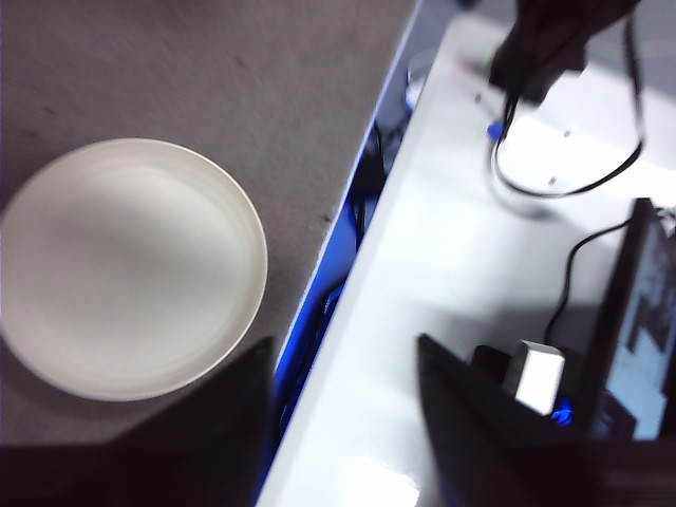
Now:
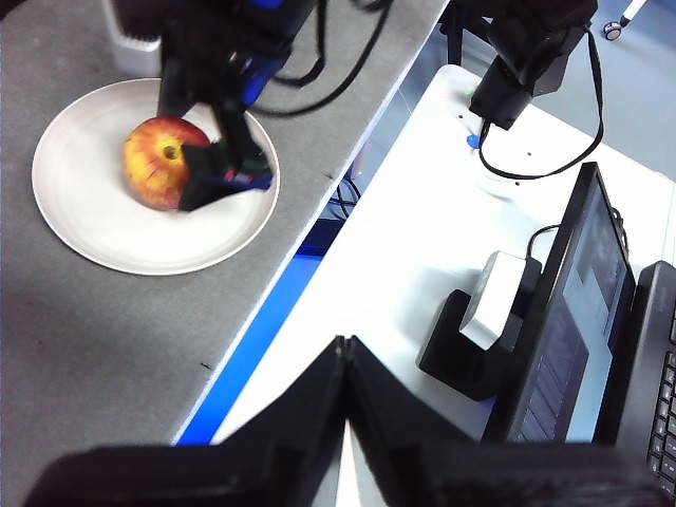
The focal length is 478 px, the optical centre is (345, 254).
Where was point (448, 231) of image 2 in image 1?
[471, 261]
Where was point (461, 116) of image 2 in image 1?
[478, 98]
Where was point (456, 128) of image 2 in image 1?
[473, 119]
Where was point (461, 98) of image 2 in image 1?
[478, 70]
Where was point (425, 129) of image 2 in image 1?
[433, 126]
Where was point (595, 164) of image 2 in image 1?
[647, 201]
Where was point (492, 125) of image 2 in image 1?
[520, 100]
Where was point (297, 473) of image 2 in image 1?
on the gripper
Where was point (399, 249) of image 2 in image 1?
[416, 296]
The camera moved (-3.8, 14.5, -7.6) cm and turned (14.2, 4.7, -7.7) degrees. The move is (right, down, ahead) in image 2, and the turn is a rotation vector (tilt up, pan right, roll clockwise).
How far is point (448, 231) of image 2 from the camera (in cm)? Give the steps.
In image 1: (471, 261)
Lens distortion: small
With the camera's turn undone = (471, 261) rotated by (-14.2, -4.7, 7.7) degrees = (424, 396)
Shift in y = 396 - 231 = 165 px
Pixels from centre = 396 - 254 = 142 px
Depth = (focal length * move down - pixels from centre * move ahead) / shift = (478 * 14.5 - 142 * (-7.6)) / 165 = (6931 - (-1079.2)) / 165 = 8010.2 / 165 = 48.5 cm
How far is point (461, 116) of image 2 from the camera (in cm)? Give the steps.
In image 1: (478, 98)
Lens distortion: small
With the camera's turn undone = (478, 98) rotated by (-14.2, -4.7, 7.7) degrees = (443, 238)
Shift in y = 238 - 116 = 122 px
Pixels from centre = 238 - 254 = -16 px
Depth = (focal length * move down - pixels from centre * move ahead) / shift = (478 * 14.5 - (-16) * (-7.6)) / 122 = (6931 - 121.6) / 122 = 6809.4 / 122 = 55.8 cm
